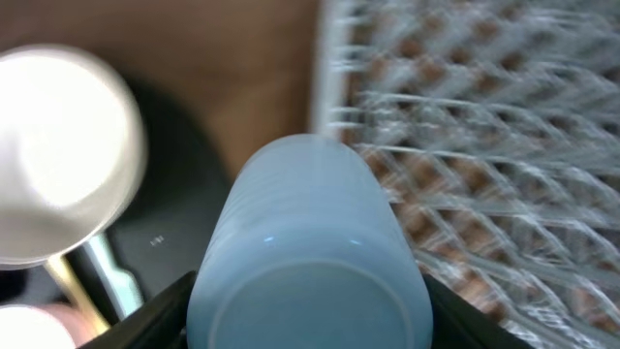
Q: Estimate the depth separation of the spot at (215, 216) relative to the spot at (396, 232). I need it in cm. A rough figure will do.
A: 25 centimetres
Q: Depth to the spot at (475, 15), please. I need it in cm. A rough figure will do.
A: 34 centimetres
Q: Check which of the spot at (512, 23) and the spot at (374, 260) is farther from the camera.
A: the spot at (512, 23)
